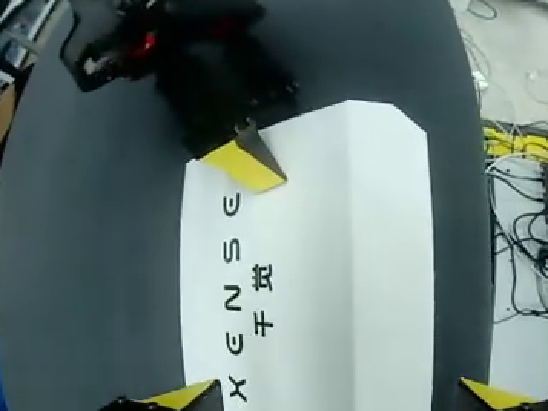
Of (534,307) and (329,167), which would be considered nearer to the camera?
(329,167)

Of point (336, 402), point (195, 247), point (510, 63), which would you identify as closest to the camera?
point (336, 402)

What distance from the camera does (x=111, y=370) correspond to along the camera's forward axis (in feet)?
0.913

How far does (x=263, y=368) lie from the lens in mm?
155

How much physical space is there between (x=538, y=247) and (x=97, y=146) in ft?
3.389

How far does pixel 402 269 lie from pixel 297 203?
0.195 ft

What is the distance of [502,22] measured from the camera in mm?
986

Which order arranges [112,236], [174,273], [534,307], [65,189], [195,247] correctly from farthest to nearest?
[534,307]
[65,189]
[112,236]
[174,273]
[195,247]

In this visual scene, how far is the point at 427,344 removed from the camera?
13.1 cm

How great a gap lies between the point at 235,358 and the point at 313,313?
6.4 cm

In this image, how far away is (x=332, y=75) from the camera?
0.270 m

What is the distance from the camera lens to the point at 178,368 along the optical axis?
25.5 cm

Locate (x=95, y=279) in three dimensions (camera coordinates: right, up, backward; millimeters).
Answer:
(-193, -67, -302)

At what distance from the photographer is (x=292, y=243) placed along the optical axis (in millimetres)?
156

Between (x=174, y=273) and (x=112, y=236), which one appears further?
(x=112, y=236)

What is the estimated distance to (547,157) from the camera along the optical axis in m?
0.783

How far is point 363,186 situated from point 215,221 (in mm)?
99

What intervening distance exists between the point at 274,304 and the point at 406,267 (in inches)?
2.67

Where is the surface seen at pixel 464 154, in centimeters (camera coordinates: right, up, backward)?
(14.6, 4.7, -22.2)

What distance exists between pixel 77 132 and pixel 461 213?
0.436m

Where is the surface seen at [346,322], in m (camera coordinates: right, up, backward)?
(0.030, -0.050, -0.129)

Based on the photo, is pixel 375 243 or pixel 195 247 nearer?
pixel 375 243

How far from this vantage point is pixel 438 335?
0.652ft
